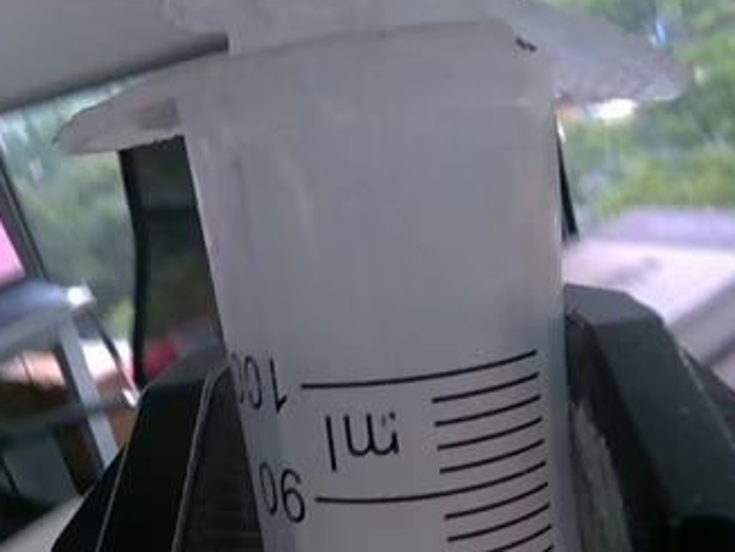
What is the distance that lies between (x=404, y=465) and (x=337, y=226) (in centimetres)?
2.3

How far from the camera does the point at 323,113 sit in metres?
0.080

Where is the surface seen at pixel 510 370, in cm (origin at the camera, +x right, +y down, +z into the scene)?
(1.3, 0.9, 8.5)

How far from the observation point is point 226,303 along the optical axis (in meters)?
0.088

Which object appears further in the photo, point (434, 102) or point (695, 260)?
point (695, 260)

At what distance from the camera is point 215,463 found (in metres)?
0.081

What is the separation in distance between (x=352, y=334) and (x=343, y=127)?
19 millimetres

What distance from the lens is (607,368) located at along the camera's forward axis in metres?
0.081

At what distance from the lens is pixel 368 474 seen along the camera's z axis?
84 mm

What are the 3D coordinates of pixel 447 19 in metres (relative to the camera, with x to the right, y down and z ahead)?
(0.007, -0.023, 0.082)

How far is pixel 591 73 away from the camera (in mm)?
92

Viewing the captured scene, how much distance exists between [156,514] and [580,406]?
4.2 cm

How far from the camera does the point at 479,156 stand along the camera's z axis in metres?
0.082

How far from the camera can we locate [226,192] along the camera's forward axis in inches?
3.34

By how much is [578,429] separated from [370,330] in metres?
0.024

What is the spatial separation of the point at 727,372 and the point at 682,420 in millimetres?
513

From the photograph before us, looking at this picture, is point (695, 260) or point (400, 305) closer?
point (400, 305)

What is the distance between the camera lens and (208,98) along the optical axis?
0.272 ft

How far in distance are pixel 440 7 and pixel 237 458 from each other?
0.047 meters

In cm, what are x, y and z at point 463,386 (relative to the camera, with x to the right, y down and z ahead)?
(0.9, 1.0, 8.3)
